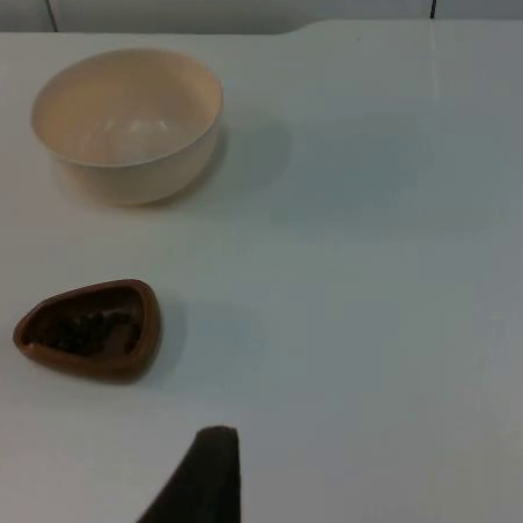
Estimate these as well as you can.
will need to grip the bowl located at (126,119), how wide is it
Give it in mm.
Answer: 140 millimeters.
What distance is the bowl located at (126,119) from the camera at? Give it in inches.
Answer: 23.9 inches.
